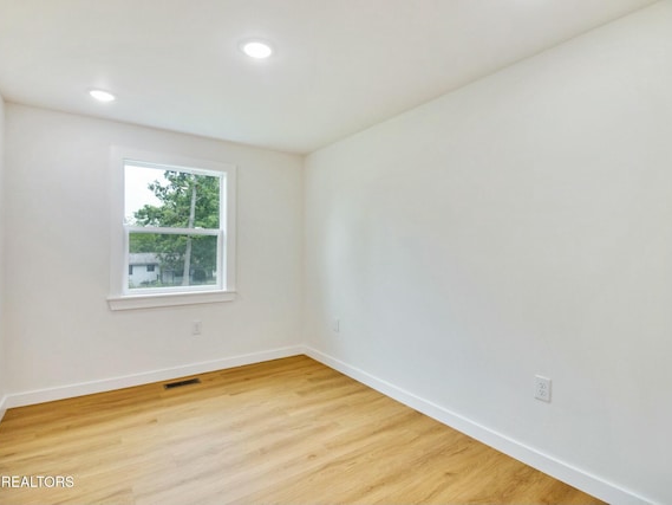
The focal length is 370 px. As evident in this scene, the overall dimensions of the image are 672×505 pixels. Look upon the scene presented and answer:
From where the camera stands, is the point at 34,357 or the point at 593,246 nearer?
the point at 593,246

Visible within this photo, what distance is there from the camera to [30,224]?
2807 millimetres

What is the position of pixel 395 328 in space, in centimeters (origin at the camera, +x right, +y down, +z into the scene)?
(47, 60, 292)

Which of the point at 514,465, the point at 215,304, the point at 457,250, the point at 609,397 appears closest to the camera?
the point at 609,397

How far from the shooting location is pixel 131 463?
6.77 feet

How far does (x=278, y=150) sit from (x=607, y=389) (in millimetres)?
3424

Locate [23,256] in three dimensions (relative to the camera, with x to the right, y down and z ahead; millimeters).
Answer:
(-2310, 26, 2780)

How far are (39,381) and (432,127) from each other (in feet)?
11.5

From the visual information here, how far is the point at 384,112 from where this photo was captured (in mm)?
2862

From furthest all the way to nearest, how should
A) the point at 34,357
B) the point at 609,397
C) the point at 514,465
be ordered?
the point at 34,357, the point at 514,465, the point at 609,397

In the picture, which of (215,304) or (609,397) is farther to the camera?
(215,304)

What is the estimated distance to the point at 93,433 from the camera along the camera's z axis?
2398 millimetres

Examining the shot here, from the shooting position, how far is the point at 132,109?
283cm

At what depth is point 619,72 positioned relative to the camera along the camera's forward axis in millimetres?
1684

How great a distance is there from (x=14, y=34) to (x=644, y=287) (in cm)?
325

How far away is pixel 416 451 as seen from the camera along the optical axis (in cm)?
216

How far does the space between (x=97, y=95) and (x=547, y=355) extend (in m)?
3.28

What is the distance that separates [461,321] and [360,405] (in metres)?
1.04

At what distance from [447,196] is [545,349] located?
1.11m

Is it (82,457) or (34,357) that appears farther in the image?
(34,357)

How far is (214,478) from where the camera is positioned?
1.93 metres

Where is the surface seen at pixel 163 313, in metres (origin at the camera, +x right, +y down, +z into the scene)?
(-1.55, 0.55, 3.36)

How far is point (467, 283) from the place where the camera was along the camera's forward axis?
2352 millimetres
